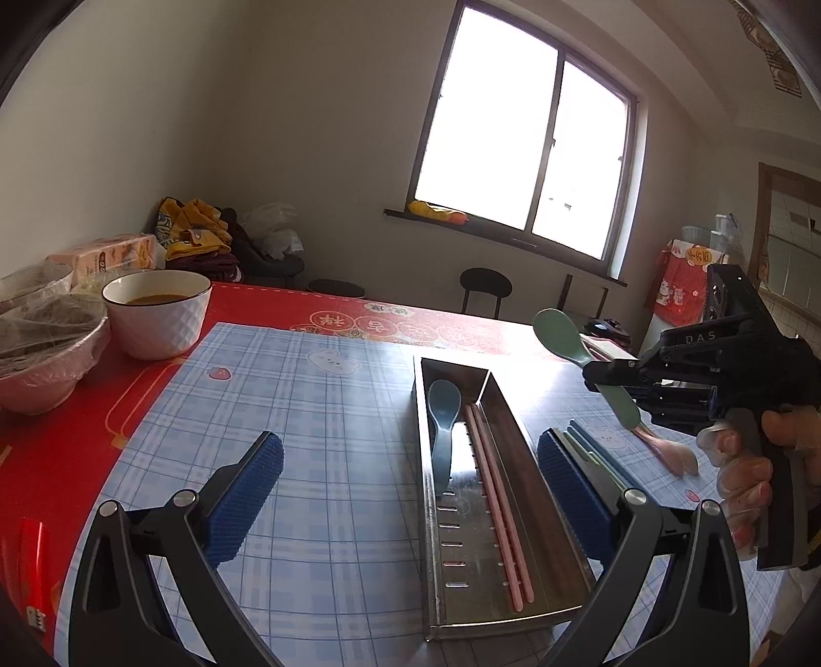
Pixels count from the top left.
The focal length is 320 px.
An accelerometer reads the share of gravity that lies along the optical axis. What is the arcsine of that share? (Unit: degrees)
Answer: 20
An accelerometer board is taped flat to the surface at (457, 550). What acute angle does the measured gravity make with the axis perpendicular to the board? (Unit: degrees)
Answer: 1
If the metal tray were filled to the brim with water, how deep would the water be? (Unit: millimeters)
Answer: 40
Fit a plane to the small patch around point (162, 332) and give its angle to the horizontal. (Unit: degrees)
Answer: 76
